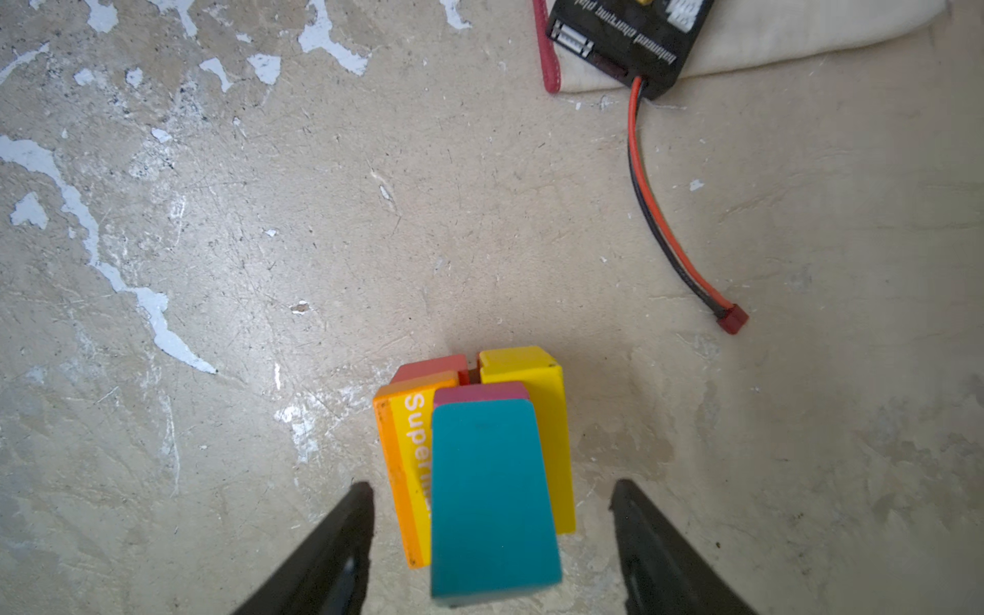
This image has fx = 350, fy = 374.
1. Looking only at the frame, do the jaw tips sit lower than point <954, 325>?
Yes.
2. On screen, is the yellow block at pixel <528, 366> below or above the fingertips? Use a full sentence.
The yellow block at pixel <528, 366> appears above the fingertips in the image.
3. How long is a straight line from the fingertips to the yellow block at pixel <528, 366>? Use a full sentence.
Measured from the fingertips, the yellow block at pixel <528, 366> is 4 centimeters away.
